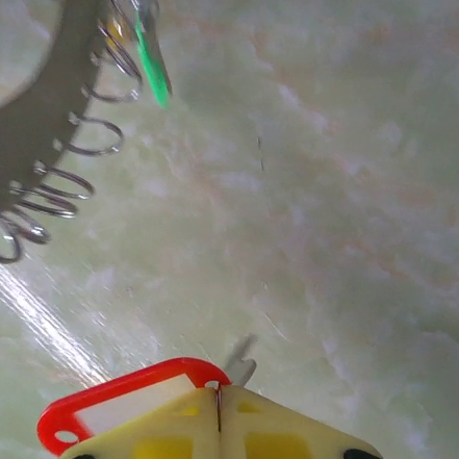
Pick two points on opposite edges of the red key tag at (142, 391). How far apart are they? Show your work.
Physical size ≈ 4.6 cm
Edges: (39, 435), (212, 363)
Size in pixels = √((212 - 39)² + (435 - 363)²) = 187 px
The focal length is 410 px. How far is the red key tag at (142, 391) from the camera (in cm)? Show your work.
Distance from the camera = focal length × physical size / size in pixels = 410 × 4.6 / 187 = 10.1 cm
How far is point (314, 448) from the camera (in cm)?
6.5
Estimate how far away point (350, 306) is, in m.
0.211
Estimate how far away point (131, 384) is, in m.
0.092
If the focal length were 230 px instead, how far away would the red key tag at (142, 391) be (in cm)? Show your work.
Distance from the camera = focal length × physical size / size in pixels = 230 × 4.6 / 187 = 5.7 cm
